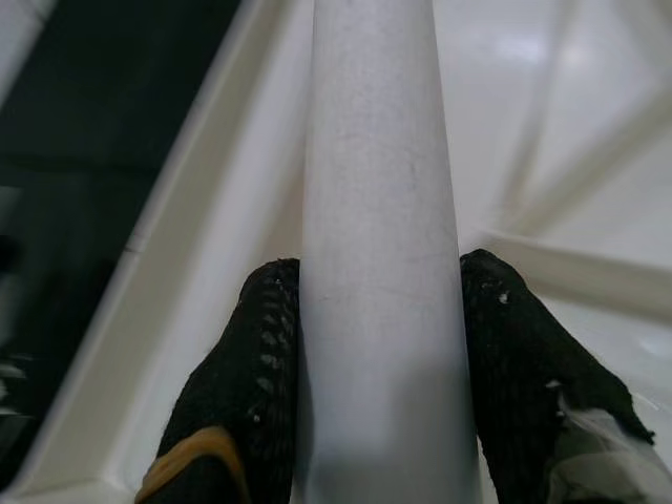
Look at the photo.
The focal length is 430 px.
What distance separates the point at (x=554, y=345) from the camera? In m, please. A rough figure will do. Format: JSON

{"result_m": 0.06}

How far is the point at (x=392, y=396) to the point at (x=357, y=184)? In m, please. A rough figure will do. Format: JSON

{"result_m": 0.04}

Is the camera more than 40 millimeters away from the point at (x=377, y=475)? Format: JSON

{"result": true}

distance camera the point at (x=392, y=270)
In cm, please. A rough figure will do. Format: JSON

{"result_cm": 7}

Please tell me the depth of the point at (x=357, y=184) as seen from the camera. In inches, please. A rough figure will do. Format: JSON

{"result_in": 3}

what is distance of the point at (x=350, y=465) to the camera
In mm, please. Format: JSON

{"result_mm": 66}

